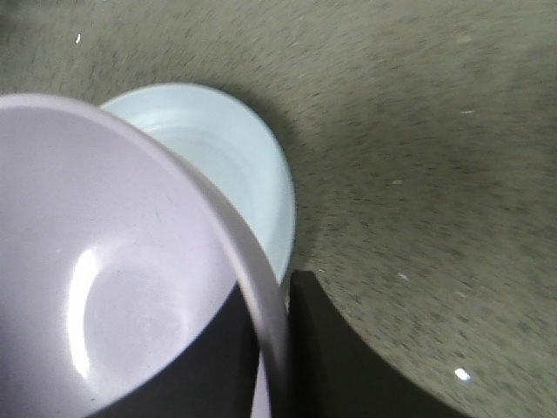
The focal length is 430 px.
the depth at the bowl at pixel (x=105, y=262) (cm)? Leave out the unit.
Answer:
15.8
I want to know how far the plate at pixel (x=231, y=160) is from the point at (x=291, y=65). Report lengths in cm. Leave out the unit.
Answer:
9.8
how far between the point at (x=203, y=132) and the bowl at pixel (x=105, y=262)
Report lengths in cm. Leave out the unit.
Answer:
19.3
What distance separates the point at (x=203, y=132) from the camera (cm)? Leave out the unit.
Answer:
33.7
Depth estimate for the point at (x=38, y=124), please. Report lengths in cm. Leave out the unit.
Answer:
12.9
Estimate how far from the lens the plate at pixel (x=231, y=160) is. Report lengths in cm. Leave out the unit.
Answer:
32.1
